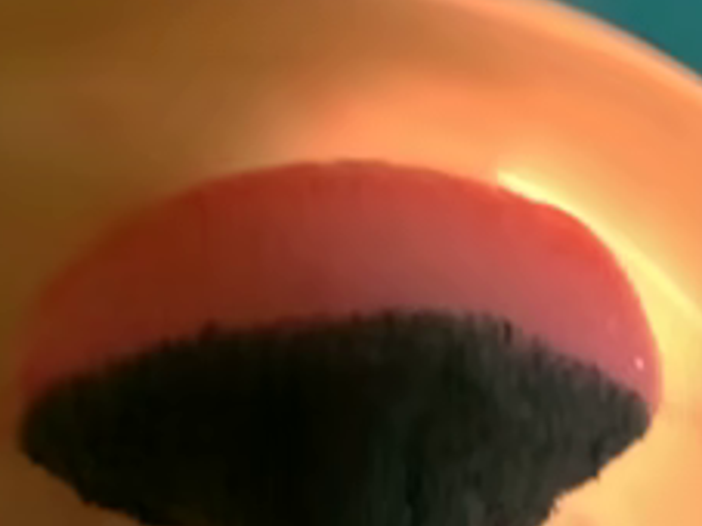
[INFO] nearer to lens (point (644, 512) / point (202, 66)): point (202, 66)
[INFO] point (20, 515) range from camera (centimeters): 10.0
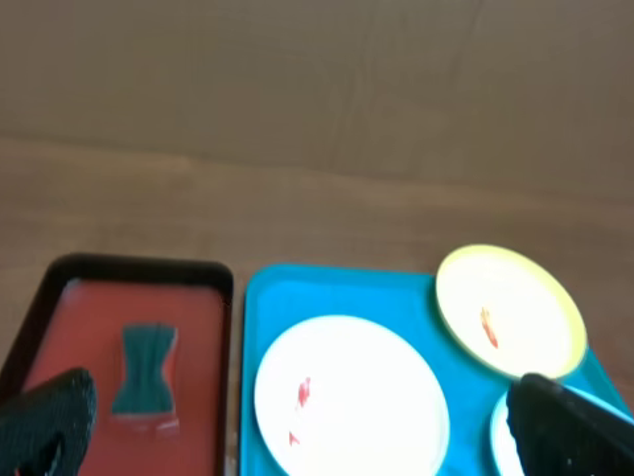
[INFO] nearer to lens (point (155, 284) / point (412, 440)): point (412, 440)
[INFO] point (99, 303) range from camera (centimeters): 44.0
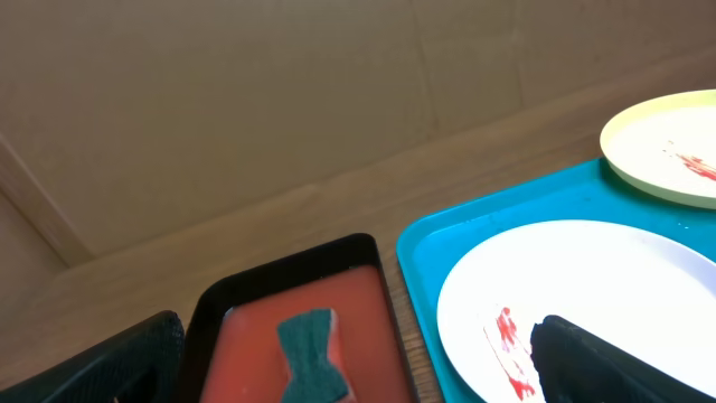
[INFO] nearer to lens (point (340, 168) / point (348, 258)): point (348, 258)
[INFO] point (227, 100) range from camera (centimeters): 56.7
